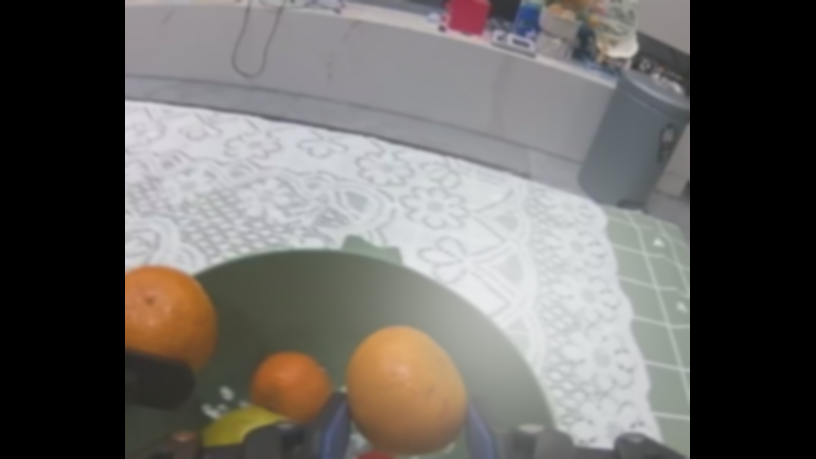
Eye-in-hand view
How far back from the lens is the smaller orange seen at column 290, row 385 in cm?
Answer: 21.4cm
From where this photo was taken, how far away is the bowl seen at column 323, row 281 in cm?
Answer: 24.0cm
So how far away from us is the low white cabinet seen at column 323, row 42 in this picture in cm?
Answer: 145.6cm
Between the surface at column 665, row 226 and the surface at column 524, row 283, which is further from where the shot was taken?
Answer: the surface at column 665, row 226
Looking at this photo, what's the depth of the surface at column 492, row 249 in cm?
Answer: 40.0cm
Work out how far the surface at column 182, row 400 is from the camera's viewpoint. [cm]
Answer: 14.1cm
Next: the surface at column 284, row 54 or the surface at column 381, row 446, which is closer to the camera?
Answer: the surface at column 381, row 446
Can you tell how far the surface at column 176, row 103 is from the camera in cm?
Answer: 144.3cm
